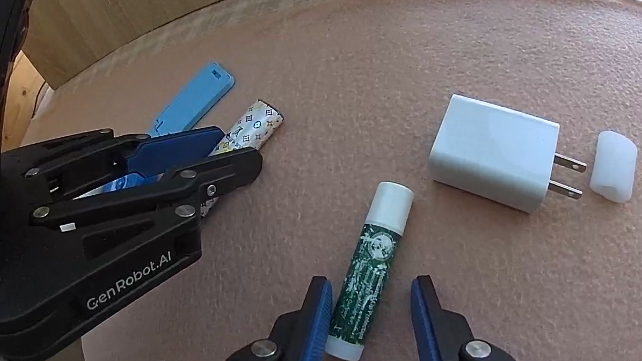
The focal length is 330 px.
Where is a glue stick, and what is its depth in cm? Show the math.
Location: (371, 268)
Edges: (338, 358), (399, 183)
Span in pixels = √((399 - 338)² + (358 - 183)²) = 185 px
Physical span ≈ 7.3 cm
Depth = focal length · physical span / span in pixels = 330 · 7.3 / 185 = 13.0 cm
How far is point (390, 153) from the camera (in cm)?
15.1
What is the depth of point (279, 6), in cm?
22.1
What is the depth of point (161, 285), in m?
0.156
